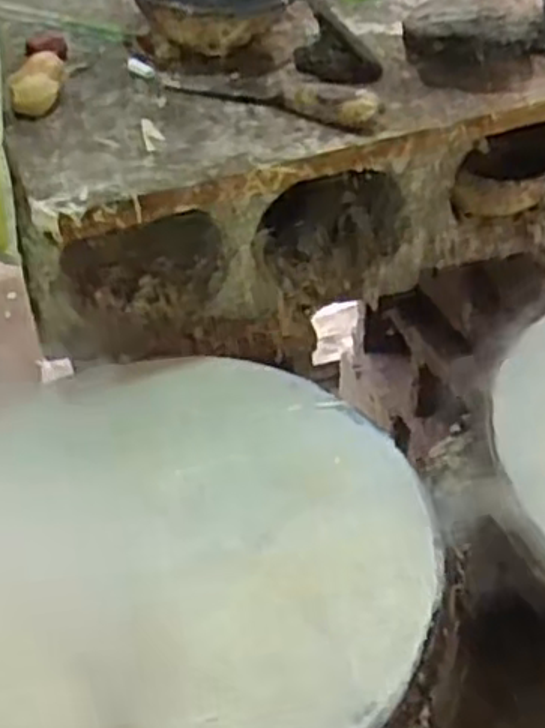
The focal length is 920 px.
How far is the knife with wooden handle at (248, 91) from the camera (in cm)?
70.9
